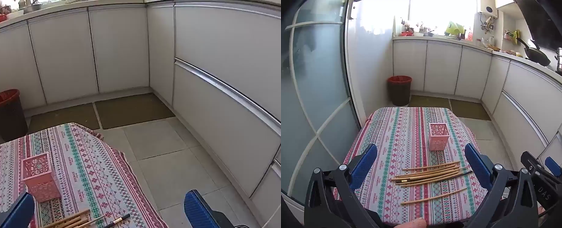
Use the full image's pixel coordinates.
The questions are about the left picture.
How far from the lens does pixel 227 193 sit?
0.720m

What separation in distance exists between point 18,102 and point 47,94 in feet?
0.900

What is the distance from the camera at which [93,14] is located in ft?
3.627

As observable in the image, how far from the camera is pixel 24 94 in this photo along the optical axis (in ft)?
3.878

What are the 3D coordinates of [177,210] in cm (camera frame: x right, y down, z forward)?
(15.9, 37.2, 65.9)

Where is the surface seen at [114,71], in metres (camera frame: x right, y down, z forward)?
(-0.186, -0.318, 1.357)

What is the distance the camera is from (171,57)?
1.069 metres

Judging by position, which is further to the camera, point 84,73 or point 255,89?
point 84,73

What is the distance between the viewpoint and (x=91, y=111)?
133.1 centimetres

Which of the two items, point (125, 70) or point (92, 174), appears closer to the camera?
point (92, 174)

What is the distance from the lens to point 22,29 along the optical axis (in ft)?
3.170

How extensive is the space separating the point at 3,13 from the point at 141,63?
1.369m

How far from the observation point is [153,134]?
1.099 meters

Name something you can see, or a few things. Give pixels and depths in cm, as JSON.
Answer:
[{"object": "dark chopstick", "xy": [113, 223], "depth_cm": 35.6}, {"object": "holder", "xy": [40, 181], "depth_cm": 36.4}]

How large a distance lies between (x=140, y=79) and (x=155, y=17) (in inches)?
20.30

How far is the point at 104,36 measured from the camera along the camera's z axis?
1.202 metres

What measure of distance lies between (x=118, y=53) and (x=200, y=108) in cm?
73.0
